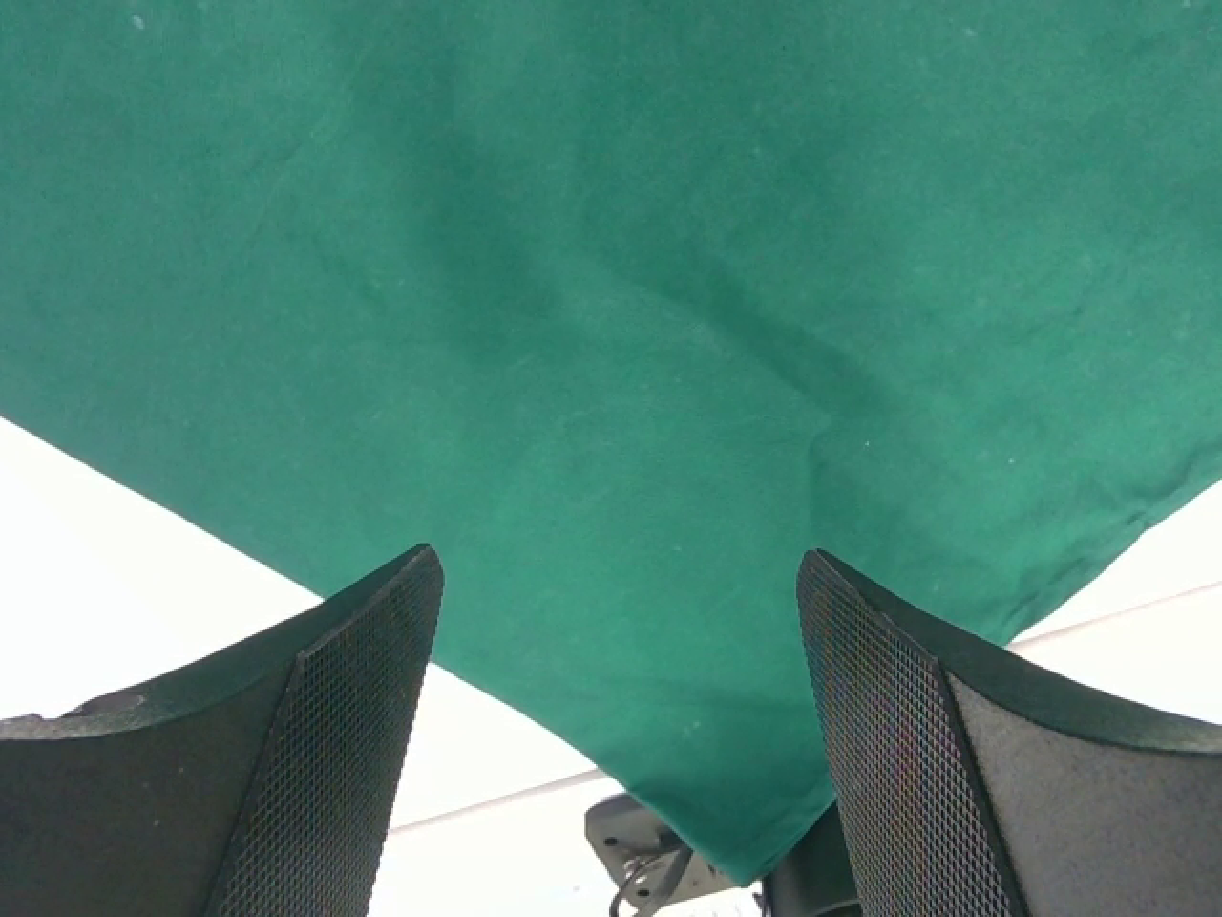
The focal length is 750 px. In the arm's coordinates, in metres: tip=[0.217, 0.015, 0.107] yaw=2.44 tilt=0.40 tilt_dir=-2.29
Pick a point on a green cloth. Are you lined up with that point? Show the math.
Green cloth: at (634, 300)
Going straight down, the gripper lands at: (618, 391)
Gap right in the image ≈ 0.005 m
Gap up in the image ≈ 0.029 m
Image right, in the arm's axes = (cos(yaw), sin(yaw)) = (cos(2.44), sin(2.44)) = (-0.764, 0.645)
Image up, in the arm's axes = (-sin(yaw), cos(yaw)) = (-0.645, -0.764)
Move = gap right × image right + gap up × image up = 0.005 × (-0.764, 0.645) + 0.029 × (-0.645, -0.764) = (-0.023, -0.019) m
New position = tip + move = (0.217, 0.015) + (-0.023, -0.019) = (0.194, -0.004) m
Distance to move = √((-0.023)² + (-0.019)²) = 0.030 m
Lined up (within 0.02 m)? 0.030 ≥ 0.02, so no
